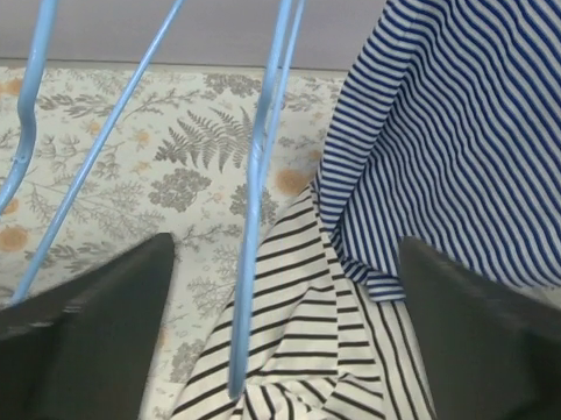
In this photo, would you say the black-and-white striped garment @ 334,355 is down or up from the broad-striped garment @ 502,123?
=> down
Keeping the broad-striped garment @ 502,123 where it is, which way must the black-and-white striped garment @ 334,355 be moved to reach it, right or left?
=> right
